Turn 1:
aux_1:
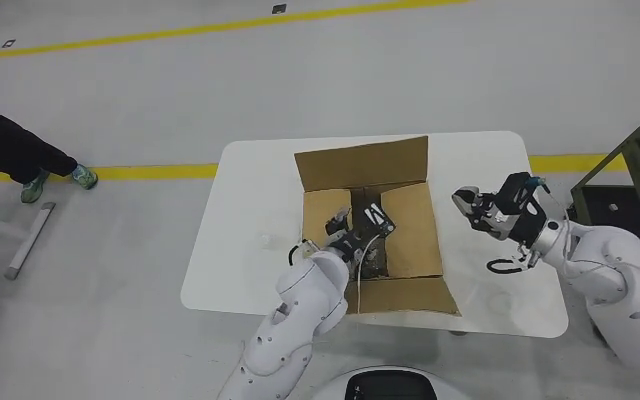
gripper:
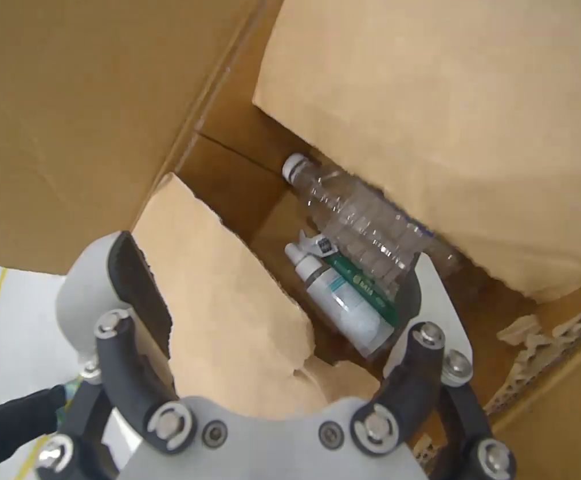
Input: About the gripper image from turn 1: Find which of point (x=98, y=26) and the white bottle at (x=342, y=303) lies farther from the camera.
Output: The white bottle at (x=342, y=303) is further.
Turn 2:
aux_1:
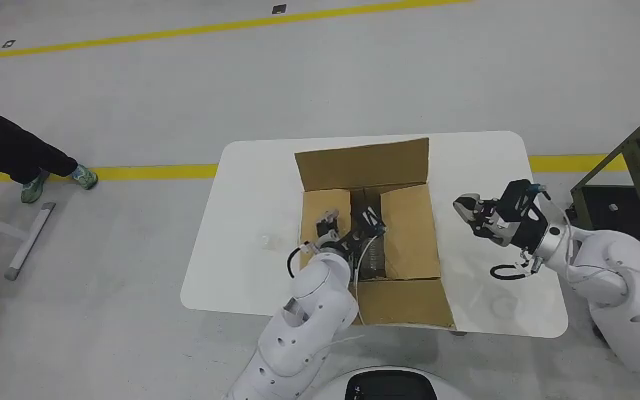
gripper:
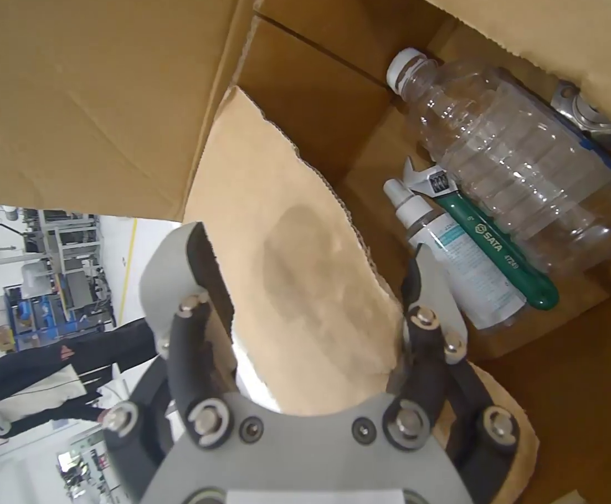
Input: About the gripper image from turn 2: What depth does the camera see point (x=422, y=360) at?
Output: Around 7.2 centimetres.
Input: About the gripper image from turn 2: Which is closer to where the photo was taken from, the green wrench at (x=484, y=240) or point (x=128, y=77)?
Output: It's point (x=128, y=77).
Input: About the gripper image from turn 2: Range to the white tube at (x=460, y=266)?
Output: Its depth is about 18.2 centimetres.
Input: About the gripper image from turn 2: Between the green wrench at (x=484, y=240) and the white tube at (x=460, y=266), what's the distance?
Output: 2.4 centimetres or so.
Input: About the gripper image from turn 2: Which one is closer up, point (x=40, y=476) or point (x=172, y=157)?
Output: Going with point (x=172, y=157).
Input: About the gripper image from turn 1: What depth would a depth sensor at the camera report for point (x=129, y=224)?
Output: I'd estimate 20.7 centimetres.
